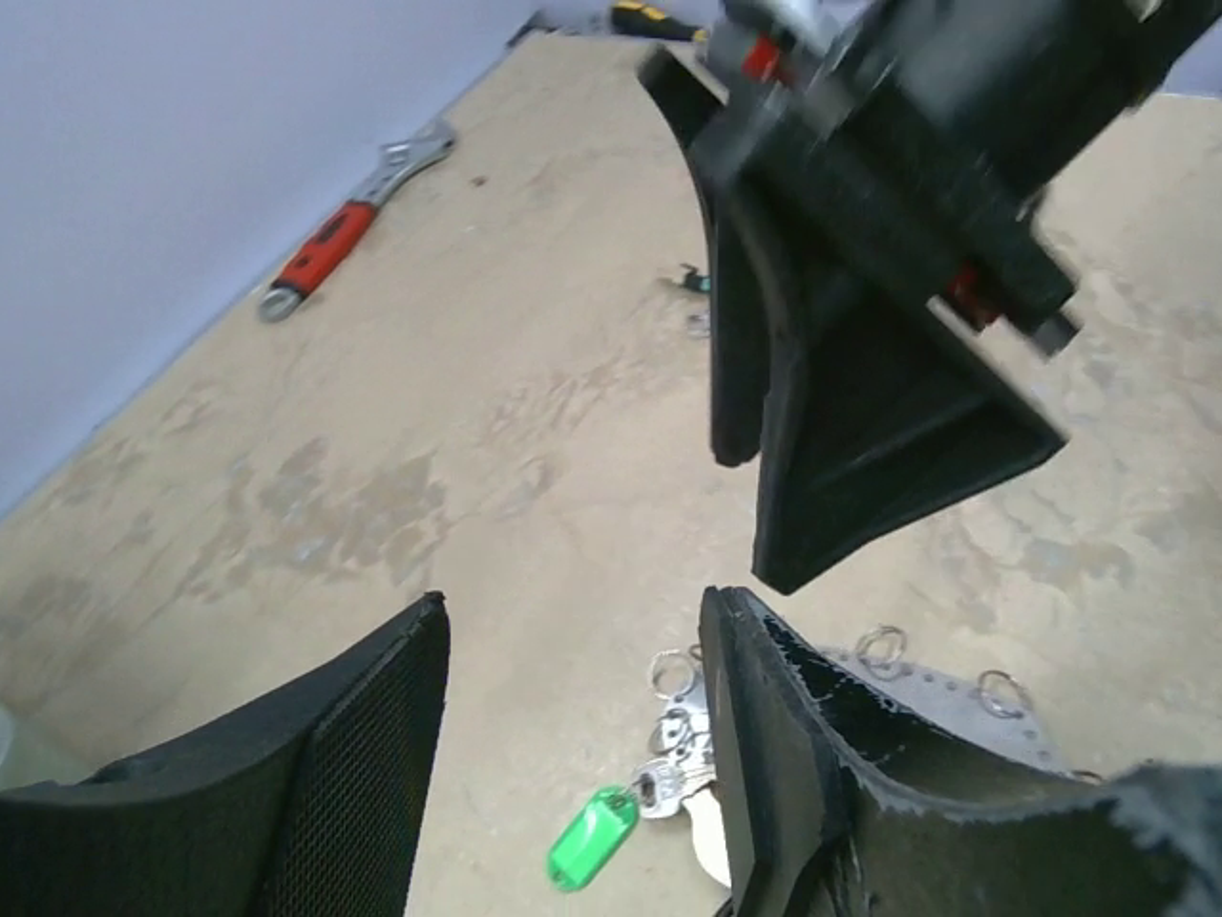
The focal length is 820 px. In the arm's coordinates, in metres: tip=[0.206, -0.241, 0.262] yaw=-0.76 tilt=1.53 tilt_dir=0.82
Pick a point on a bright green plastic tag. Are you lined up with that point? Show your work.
Bright green plastic tag: pixel (598, 830)
Where the gripper would land if it went straight down: (747, 899)
Offset right in the image ≈ -0.063 m
Offset up in the image ≈ 0.030 m
Image right, in the arm's axes = (cos(yaw), sin(yaw)) = (cos(-0.76), sin(-0.76)) = (0.725, -0.689)
Image up, in the arm's axes = (-sin(yaw), cos(yaw)) = (0.689, 0.725)
Move = offset right * image right + offset up * image up = -0.063 * (0.725, -0.689) + 0.030 * (0.689, 0.725) = (-0.025, 0.065) m
Goal = tip + move = (0.206, -0.241) + (-0.025, 0.065) = (0.181, -0.176) m
Length of the move = sqrt((-0.025)^2 + 0.065^2) = 0.070 m
Lined up (within 0.02 m)? 0.070 >= 0.02, so no
